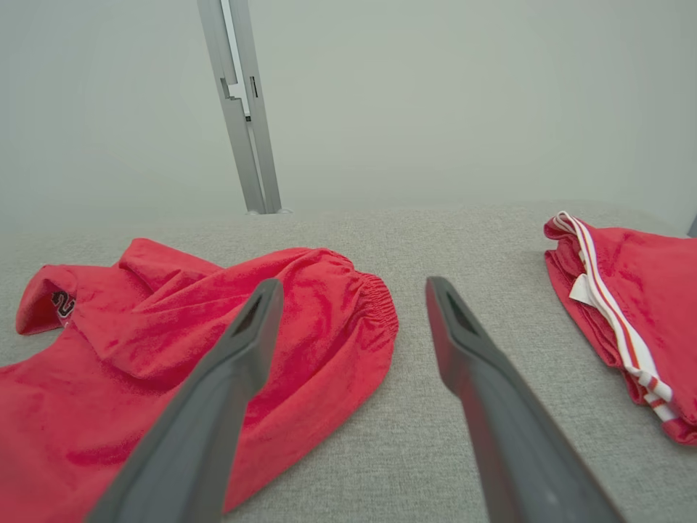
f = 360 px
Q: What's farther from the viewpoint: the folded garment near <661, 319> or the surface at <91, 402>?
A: the folded garment near <661, 319>
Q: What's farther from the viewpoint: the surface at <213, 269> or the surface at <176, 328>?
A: the surface at <213, 269>
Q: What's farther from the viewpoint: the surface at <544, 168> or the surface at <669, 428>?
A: the surface at <544, 168>
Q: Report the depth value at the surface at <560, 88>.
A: 65.5 centimeters
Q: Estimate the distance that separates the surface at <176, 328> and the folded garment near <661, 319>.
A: 31.8 centimeters
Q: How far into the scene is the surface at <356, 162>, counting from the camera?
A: 72.6 centimeters
